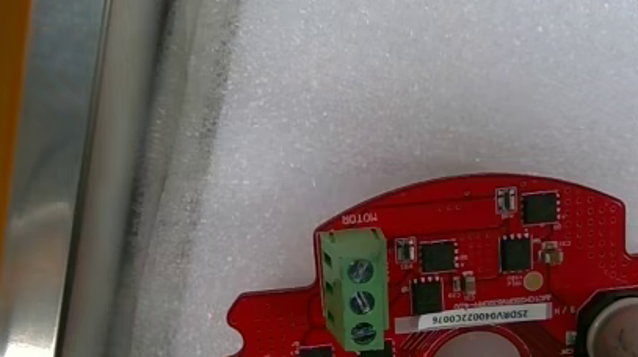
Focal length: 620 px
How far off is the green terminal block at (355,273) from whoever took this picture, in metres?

0.104 metres

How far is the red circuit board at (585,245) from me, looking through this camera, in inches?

4.5 inches

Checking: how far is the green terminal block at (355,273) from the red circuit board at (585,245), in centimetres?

4.6 centimetres

